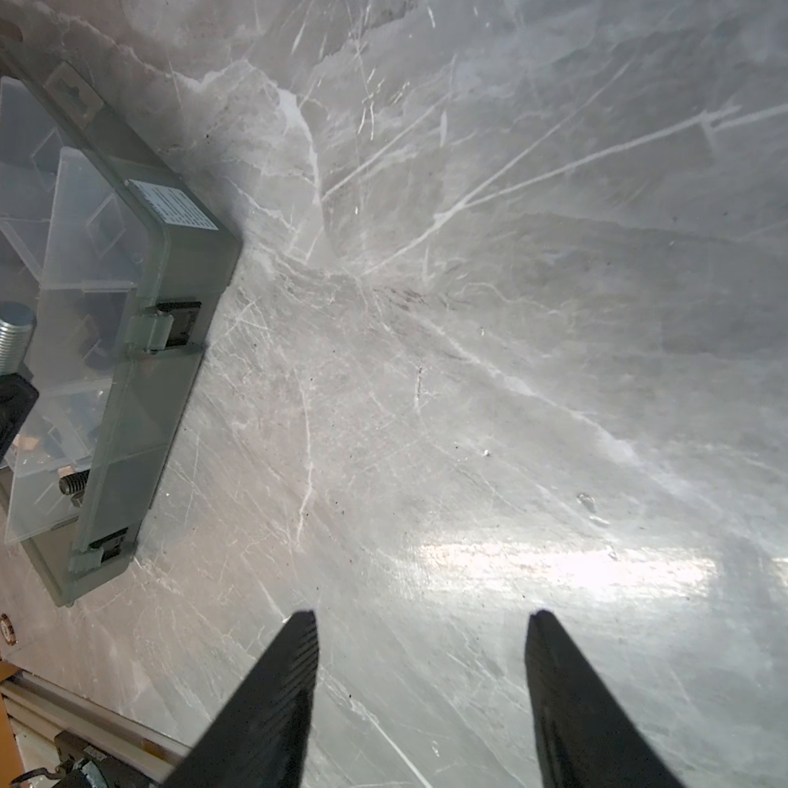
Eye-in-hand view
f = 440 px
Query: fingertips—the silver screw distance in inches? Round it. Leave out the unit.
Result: 8
